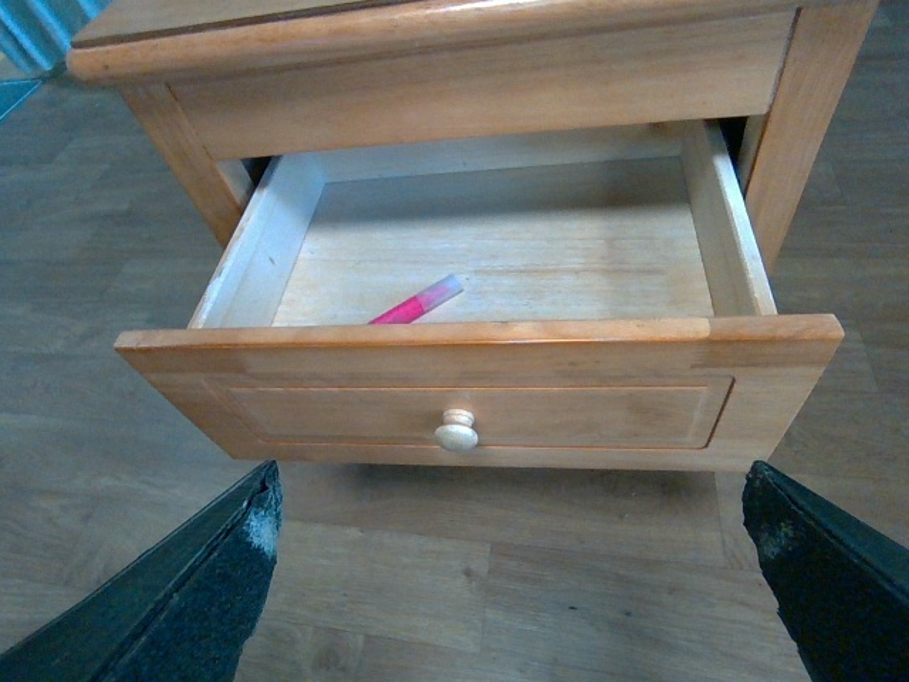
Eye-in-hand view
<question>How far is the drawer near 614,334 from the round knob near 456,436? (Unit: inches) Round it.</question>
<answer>Approximately 4 in.</answer>
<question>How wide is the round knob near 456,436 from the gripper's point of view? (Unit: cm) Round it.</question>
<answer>That'd be about 2 cm.</answer>
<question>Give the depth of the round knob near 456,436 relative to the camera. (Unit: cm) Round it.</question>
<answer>Depth: 32 cm.</answer>
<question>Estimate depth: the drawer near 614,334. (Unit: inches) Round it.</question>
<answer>That's 10 in.</answer>
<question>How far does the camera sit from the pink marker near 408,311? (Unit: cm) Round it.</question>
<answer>The pink marker near 408,311 sits about 42 cm away.</answer>
